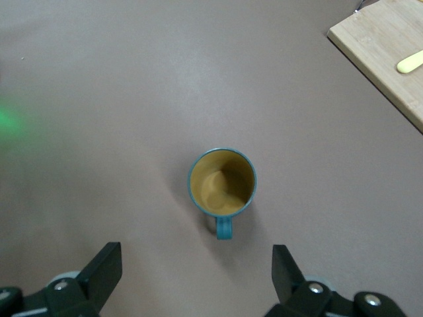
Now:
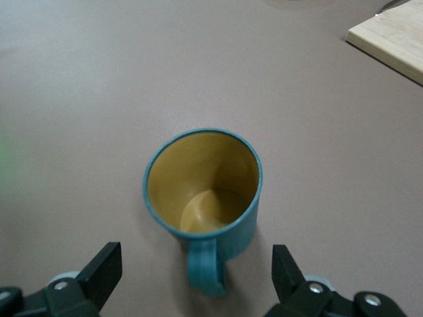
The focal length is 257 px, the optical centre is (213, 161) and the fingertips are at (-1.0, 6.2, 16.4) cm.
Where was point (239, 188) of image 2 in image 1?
[241, 173]
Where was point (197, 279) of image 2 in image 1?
[222, 236]
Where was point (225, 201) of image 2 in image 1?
[229, 179]
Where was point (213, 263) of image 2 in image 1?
[229, 228]
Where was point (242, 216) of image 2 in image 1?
[245, 205]
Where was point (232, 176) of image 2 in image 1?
[235, 166]
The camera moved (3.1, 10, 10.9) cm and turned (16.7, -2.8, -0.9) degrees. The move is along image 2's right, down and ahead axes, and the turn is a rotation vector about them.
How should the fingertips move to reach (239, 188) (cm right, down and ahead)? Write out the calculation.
Match in image 1: (241, 173)
Lens distortion: small
With the camera's turn undone = (241, 173) rotated by (-16.7, 2.8, 0.9) degrees = (255, 252)
Parallax in y = 252 - 188 = 64 px
Pixels from centre = 252 - 161 = 91 px
Depth = (focal length * move down - pixels from centre * move ahead) / parallax = (257 * 10 - 91 * 10.9) / 64 = (2570 - 991.9) / 64 = 1578.1 / 64 = 24.7 cm
Right of the camera = (x - centre x) * depth / focal length = (239 - 213) * 24.7 / 257 = 2.5 cm
Down from the camera = (y - centre y) * depth / focal length = (188 - 161) * 24.7 / 257 = 2.6 cm
From the fingertips = (right, down, depth) - fingertips = (2.5, 2.6, 24.7) - (-1.0, 6.2, 16.4) = (3.5, -3.6, 8.3) cm
Between the fingers? no
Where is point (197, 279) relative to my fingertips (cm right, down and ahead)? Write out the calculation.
Match in image 1: (222, 236)
Lens distortion: small
With the camera's turn undone = (222, 236) rotated by (-16.7, 2.8, 0.9) degrees = (235, 328)
Parallax in y = 328 - 279 = 49 px
Pixels from centre = 328 - 161 = 167 px
Depth = (focal length * move down - pixels from centre * move ahead) / parallax = (257 * 10 - 167 * 10.9) / 49 = (2570 - 1820.3) / 49 = 749.7 / 49 = 15.3 cm
Right of the camera = (x - centre x) * depth / focal length = (197 - 213) * 15.3 / 257 = -1.0 cm
Down from the camera = (y - centre y) * depth / focal length = (279 - 161) * 15.3 / 257 = 7.0 cm
From the fingertips = (right, down, depth) - fingertips = (-1.0, 7.0, 15.3) - (-1.0, 6.2, 16.4) = (0.0, 0.8, -1.1) cm
Between the fingers? yes
